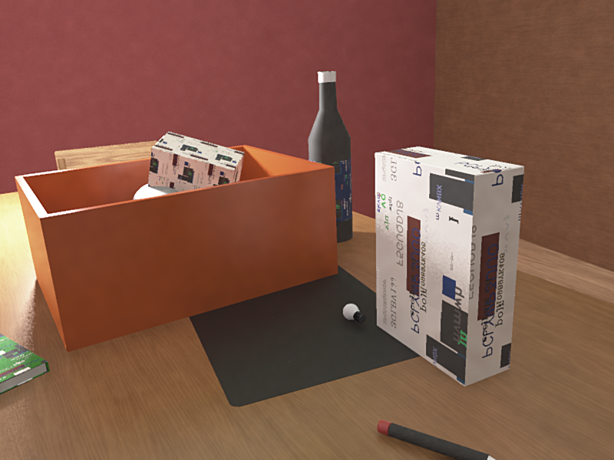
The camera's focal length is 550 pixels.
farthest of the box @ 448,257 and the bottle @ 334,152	The bottle.
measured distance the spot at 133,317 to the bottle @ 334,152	44 centimeters.
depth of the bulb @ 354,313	69 centimeters.
